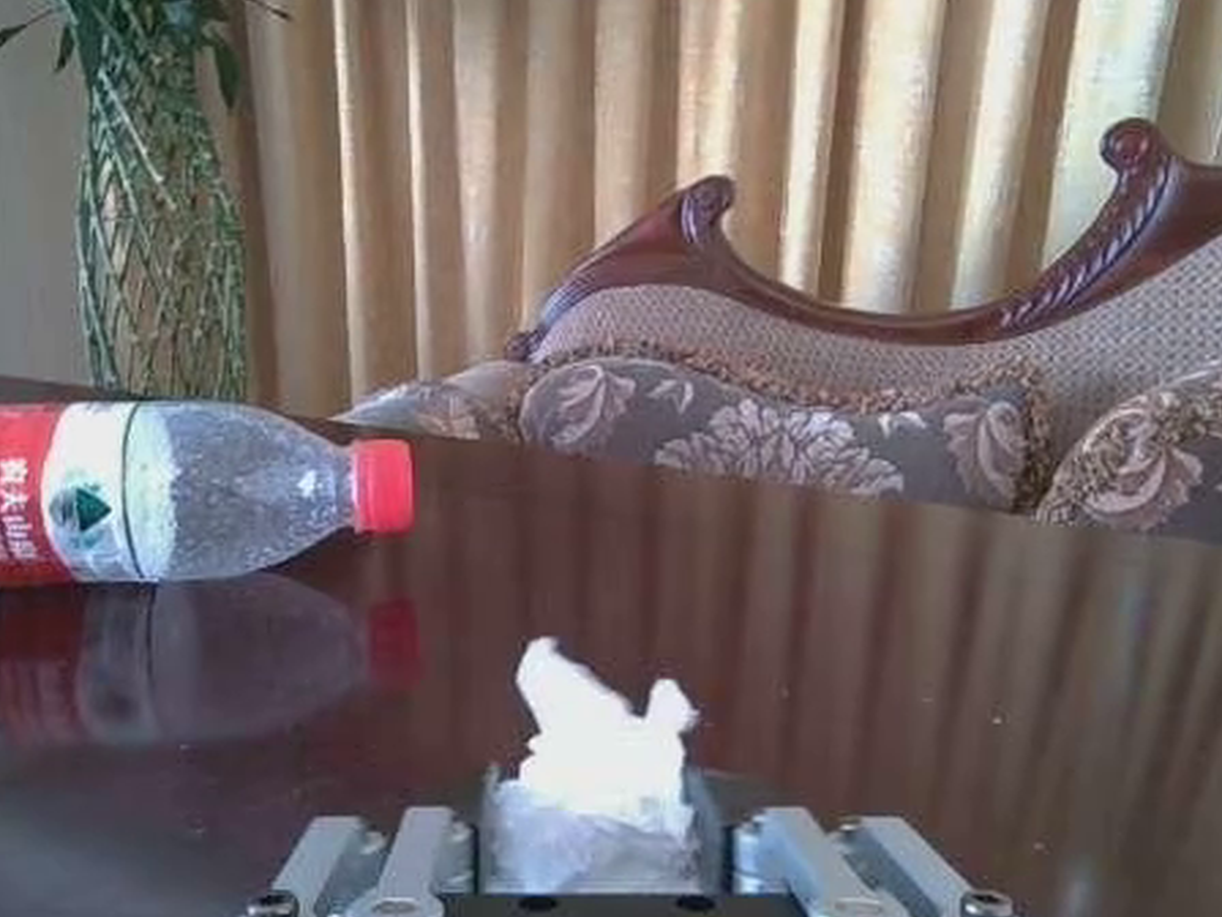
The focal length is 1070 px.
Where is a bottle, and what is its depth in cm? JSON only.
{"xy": [34, 492], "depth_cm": 33.5}
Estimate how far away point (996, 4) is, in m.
1.79
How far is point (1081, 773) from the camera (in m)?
0.25
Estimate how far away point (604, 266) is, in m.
1.70
